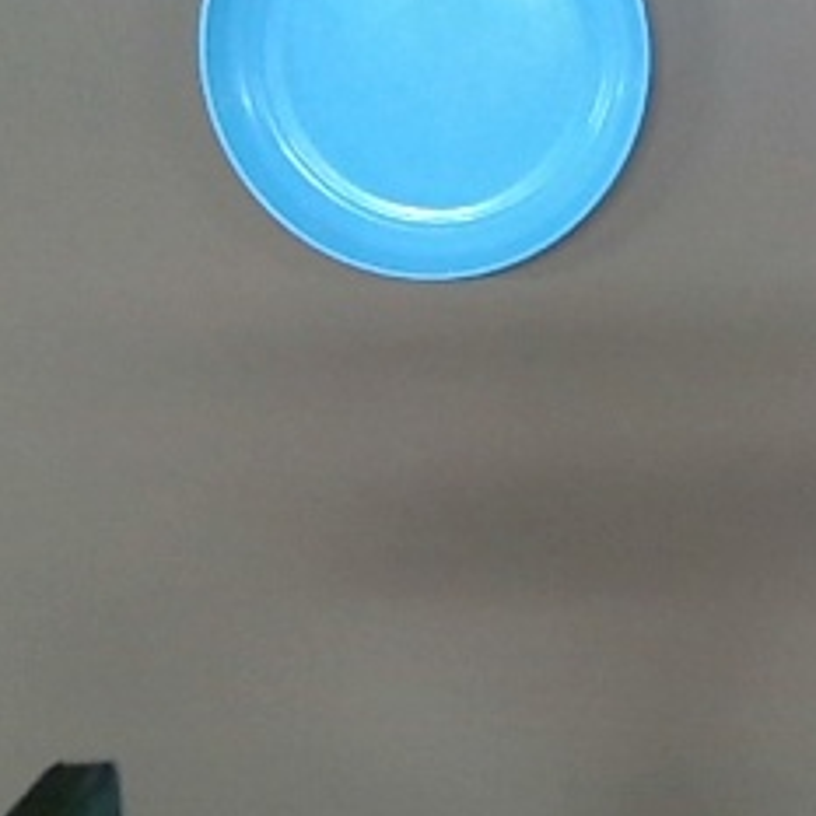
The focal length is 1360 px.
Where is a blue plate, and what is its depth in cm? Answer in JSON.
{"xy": [425, 54], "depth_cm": 61.0}
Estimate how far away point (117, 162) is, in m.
0.63
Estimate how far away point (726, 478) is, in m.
0.66
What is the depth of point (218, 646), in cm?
68.5
